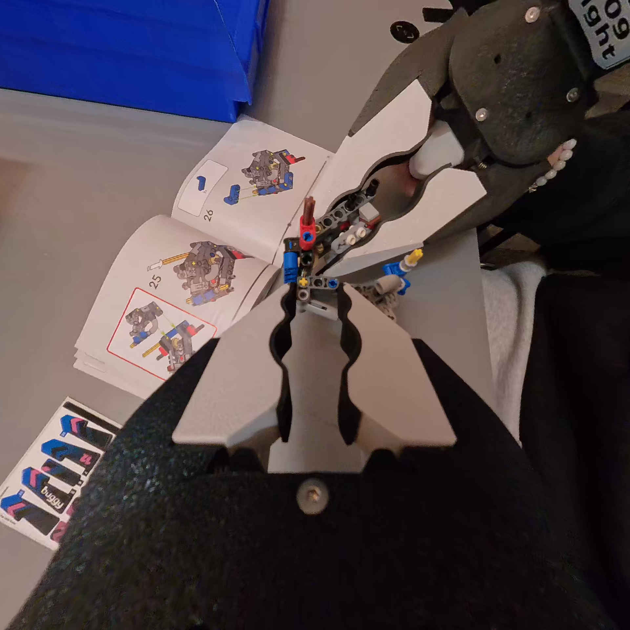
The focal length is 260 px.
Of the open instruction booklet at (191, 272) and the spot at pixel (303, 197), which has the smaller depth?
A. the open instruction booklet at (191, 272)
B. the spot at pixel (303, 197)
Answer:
A
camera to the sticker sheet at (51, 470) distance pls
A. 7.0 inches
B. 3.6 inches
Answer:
A
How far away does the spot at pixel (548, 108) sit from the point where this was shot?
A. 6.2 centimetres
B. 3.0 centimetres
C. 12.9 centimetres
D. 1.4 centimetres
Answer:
C
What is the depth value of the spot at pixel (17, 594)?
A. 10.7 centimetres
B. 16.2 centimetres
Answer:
B
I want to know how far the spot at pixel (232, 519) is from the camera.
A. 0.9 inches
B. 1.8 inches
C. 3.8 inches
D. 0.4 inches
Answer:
B
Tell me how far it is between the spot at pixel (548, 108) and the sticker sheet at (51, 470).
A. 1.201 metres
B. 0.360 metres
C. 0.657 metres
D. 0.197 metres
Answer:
B
